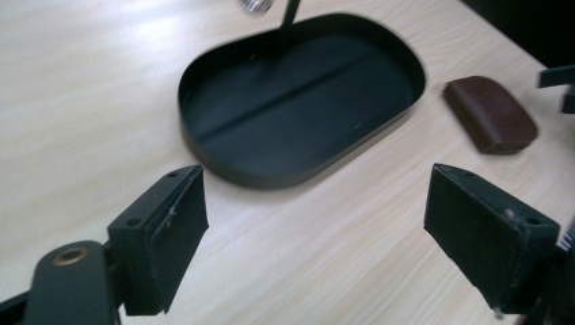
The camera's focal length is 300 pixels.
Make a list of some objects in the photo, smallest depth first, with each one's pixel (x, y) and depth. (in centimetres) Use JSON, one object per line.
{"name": "black oval tray", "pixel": [275, 109], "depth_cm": 30.0}
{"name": "dark brown leather case", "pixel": [492, 118], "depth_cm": 33.7}

